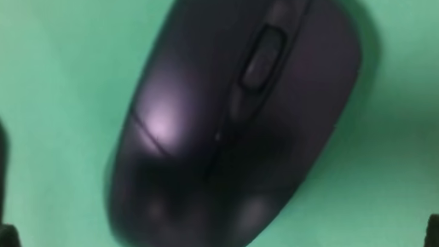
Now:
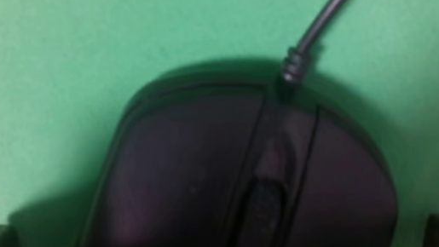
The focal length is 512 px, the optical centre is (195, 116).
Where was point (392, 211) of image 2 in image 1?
[357, 62]
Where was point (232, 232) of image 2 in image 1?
[248, 57]
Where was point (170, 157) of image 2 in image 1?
[214, 4]
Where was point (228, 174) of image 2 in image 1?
[250, 18]
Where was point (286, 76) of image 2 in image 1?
out of view
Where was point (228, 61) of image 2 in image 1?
out of view
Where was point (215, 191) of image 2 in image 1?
[240, 29]
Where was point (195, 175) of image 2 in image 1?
[229, 17]
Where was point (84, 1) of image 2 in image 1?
out of view
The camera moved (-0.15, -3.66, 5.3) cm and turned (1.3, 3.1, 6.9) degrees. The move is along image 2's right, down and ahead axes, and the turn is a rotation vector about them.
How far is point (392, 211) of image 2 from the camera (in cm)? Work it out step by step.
Same point in image 1: (357, 62)
Lens distortion: small
Without the rotation = (357, 62) rotated by (-1.3, -3.1, -6.9) degrees = (320, 57)
Parallax in y = 57 − 211 = -154 px
Pixels from centre = 57 − 116 = -59 px
Depth = (focal length × move down − pixels from centre × move ahead) / parallax = (512 × (-3.66) − (-59) × 5.3) / (-154) = (-1873.92 − (-312.7)) / (-154) = -1561.22 / (-154) = 10.1 cm
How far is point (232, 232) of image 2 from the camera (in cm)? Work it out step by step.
Same point in image 1: (248, 57)
Lens distortion: small
Without the rotation = (248, 57) rotated by (-1.3, -3.1, -6.9) degrees = (213, 65)
Parallax in y = 65 − 232 = -167 px
Pixels from centre = 65 − 116 = -51 px
Depth = (focal length × move down − pixels from centre × move ahead) / parallax = (512 × (-3.66) − (-51) × 5.3) / (-167) = (-1873.92 − (-270.3)) / (-167) = -1603.62 / (-167) = 9.6 cm
